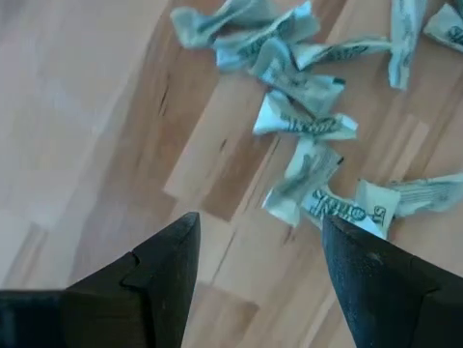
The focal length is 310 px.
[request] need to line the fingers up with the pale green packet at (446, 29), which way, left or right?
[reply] To center on the pale green packet at (446, 29), the arm must translate right.
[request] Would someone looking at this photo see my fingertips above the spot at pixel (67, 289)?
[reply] Yes.
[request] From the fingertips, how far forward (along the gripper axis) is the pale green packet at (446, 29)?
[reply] Along the gripper's pointing direction, the pale green packet at (446, 29) lies ahead of the fingertips by 11.3cm.
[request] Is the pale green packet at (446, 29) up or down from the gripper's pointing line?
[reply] To aim directly at the pale green packet at (446, 29), the end effector must shift, in its own frame, up.
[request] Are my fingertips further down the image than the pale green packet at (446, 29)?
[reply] Yes.
